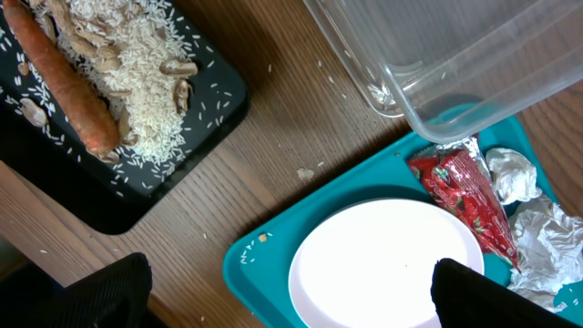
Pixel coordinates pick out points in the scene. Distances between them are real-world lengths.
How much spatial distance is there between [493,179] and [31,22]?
385 millimetres

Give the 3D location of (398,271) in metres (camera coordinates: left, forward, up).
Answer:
(-0.108, 0.302, -0.110)

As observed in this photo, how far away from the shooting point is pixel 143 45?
0.746 ft

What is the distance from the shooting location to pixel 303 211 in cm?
28.4

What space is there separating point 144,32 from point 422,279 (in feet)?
1.116

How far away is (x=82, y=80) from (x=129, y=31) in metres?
0.056

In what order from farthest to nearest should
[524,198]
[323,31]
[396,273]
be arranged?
1. [396,273]
2. [524,198]
3. [323,31]

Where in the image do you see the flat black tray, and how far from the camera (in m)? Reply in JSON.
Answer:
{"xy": [92, 195], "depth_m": 0.270}

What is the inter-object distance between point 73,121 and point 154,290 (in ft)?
0.667

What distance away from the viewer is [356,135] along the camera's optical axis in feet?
0.852

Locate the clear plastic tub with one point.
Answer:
(474, 64)

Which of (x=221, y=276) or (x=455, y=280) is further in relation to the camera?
(x=221, y=276)

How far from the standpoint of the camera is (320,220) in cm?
28.7

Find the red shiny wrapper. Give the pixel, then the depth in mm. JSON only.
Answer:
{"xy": [465, 195], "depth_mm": 241}

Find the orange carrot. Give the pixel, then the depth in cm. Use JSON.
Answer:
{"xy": [68, 87], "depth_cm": 22.2}

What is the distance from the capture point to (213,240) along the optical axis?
0.303m

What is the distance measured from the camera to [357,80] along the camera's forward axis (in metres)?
0.241

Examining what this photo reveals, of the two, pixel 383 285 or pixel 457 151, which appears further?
pixel 383 285

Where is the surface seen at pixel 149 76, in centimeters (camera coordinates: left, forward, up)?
(11.4, 23.4, 7.0)

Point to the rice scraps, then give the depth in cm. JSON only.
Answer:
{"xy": [138, 101], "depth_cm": 24.1}

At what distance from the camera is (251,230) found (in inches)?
11.70

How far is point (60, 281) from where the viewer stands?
32.8 cm
